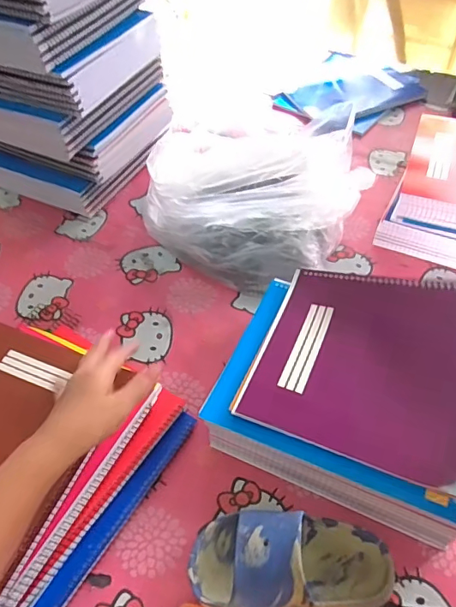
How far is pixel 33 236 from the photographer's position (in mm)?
754

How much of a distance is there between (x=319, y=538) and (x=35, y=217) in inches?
25.42

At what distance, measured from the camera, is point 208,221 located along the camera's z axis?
2.107ft

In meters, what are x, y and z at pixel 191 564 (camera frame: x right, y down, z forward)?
(-0.033, 0.234, 0.418)

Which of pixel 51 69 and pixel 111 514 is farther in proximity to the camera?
pixel 51 69

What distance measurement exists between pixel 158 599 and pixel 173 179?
1.518ft

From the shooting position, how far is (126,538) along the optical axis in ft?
1.499

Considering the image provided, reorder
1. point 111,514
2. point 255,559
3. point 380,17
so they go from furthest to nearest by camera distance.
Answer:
1. point 380,17
2. point 111,514
3. point 255,559

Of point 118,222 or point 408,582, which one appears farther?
point 118,222

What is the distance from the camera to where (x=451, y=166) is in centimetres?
64.9

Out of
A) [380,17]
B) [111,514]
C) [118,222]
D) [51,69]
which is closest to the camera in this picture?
[111,514]

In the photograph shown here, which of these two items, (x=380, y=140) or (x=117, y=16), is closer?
(x=117, y=16)

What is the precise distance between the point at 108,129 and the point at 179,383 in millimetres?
410

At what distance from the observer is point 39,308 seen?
2.134 feet

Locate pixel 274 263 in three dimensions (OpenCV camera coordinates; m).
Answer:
(0.063, -0.054, 0.637)

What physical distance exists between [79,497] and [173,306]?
0.275 meters

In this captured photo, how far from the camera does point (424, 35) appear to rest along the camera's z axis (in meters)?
1.532

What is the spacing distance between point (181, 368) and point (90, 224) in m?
0.320

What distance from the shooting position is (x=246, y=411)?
1.532 ft

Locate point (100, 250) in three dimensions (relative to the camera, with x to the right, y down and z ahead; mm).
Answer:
(-195, -81, 731)

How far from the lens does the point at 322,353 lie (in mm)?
500

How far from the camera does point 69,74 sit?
0.605 meters

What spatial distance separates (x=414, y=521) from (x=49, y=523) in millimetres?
334
